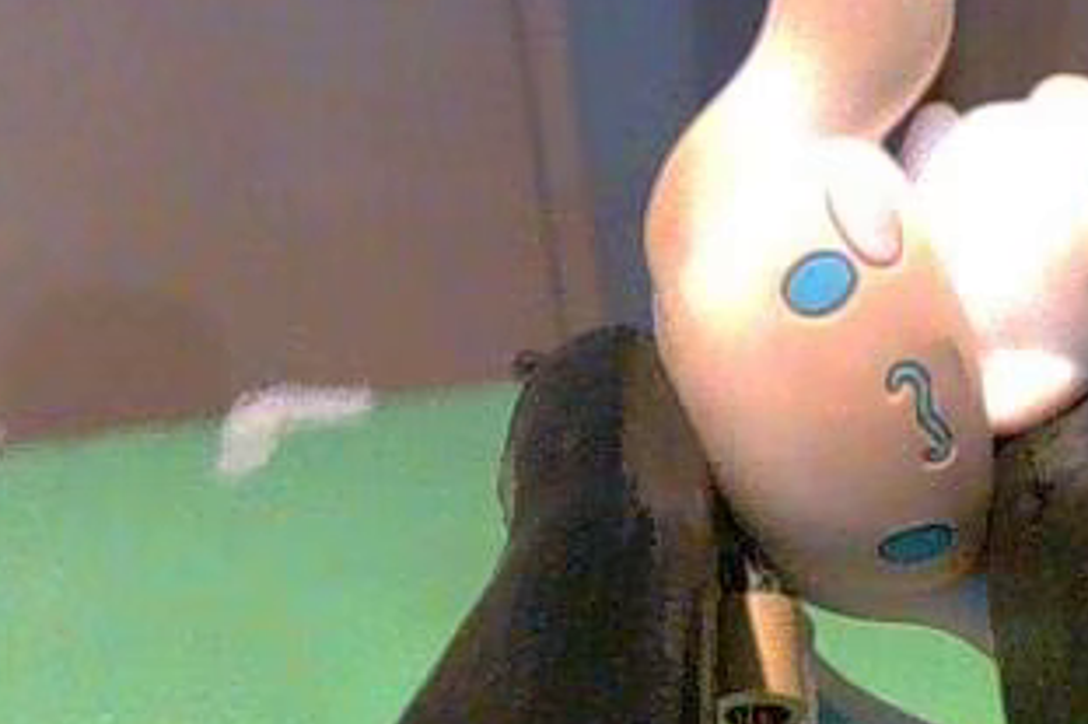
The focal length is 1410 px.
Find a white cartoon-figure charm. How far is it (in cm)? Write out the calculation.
Pixel: (862, 313)
Endpoints: (735, 509), (1019, 102)
Apparent span = √((1019 − 735)² + (509 − 102)²) = 496 px
Actual span ≈ 3.1 cm
Distance = focal length × actual span / apparent span = 1410 × 3.1 / 496 = 8.8 cm
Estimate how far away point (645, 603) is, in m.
0.069
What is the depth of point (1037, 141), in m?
0.086
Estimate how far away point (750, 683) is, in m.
0.085
